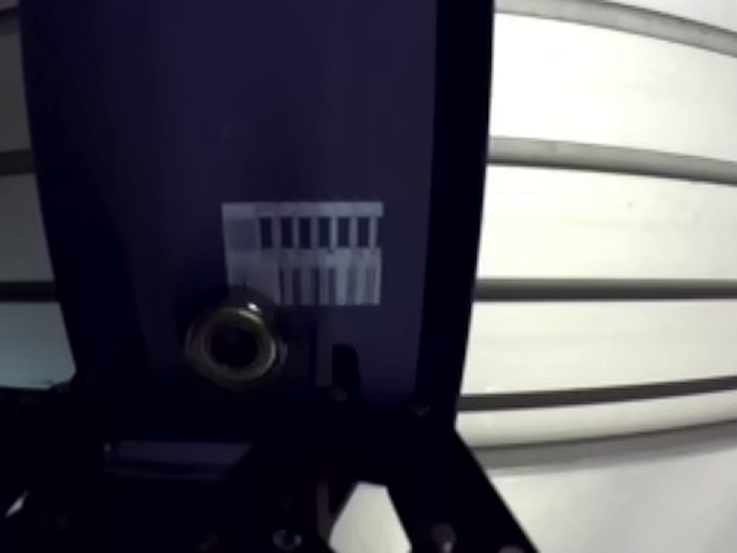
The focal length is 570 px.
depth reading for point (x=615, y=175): 18.4 cm
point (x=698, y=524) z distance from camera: 25.7 cm
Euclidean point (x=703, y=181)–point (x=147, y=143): 19.9 cm
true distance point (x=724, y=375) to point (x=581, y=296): 10.2 cm
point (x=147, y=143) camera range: 16.0 cm
